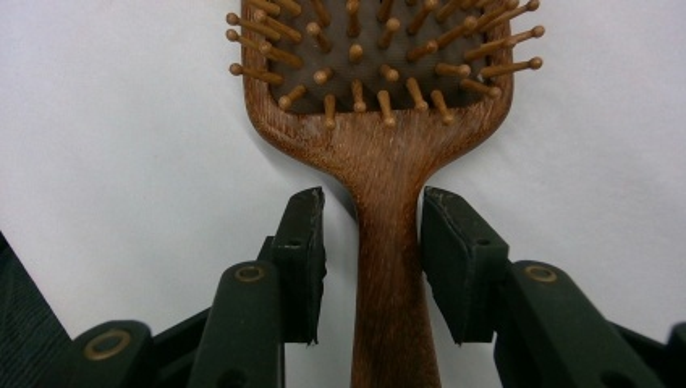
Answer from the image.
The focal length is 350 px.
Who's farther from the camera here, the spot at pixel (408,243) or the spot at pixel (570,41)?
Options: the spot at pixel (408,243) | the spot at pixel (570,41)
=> the spot at pixel (570,41)
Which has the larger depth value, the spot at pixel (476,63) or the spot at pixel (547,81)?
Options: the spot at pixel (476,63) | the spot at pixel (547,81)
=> the spot at pixel (547,81)
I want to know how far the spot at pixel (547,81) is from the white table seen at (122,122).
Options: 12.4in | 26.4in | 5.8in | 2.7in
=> 5.8in
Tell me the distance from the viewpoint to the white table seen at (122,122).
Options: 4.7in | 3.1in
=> 4.7in
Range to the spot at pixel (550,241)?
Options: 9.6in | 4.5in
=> 4.5in
